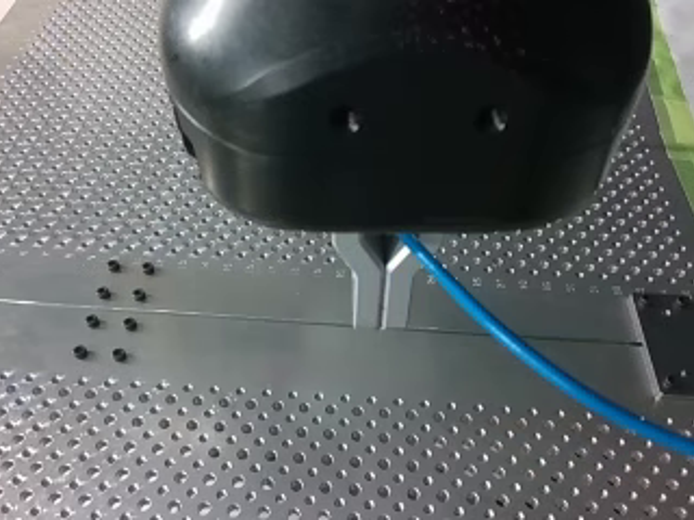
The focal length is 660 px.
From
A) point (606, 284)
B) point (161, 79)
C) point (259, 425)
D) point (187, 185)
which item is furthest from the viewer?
point (161, 79)

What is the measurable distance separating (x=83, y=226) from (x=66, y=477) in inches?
9.68

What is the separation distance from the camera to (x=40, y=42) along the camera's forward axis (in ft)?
2.645

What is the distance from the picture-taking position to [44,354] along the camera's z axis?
0.509 metres

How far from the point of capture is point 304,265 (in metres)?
0.582

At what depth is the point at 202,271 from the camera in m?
0.572

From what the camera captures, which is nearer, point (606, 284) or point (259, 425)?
point (259, 425)

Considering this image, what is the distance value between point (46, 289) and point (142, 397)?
0.465ft

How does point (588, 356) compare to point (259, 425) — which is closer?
point (259, 425)

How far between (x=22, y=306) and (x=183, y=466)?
206 millimetres

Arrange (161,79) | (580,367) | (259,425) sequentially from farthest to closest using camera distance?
1. (161,79)
2. (580,367)
3. (259,425)

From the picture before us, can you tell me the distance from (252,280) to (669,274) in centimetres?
36.7

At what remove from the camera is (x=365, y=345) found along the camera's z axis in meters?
0.526

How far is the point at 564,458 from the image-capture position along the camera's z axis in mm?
469

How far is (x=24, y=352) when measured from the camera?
1.674 feet

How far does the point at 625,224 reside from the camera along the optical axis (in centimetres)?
63.1

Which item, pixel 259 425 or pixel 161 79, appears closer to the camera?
pixel 259 425

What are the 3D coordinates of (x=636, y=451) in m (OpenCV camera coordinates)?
(0.207, 0.138, 0.474)

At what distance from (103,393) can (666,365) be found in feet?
1.427

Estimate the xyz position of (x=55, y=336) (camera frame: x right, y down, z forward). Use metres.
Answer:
(-0.233, 0.061, 0.521)

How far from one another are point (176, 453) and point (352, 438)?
0.125m

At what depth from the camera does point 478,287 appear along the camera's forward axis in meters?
0.573

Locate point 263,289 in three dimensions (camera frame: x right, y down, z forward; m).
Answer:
(-0.072, 0.025, 0.561)
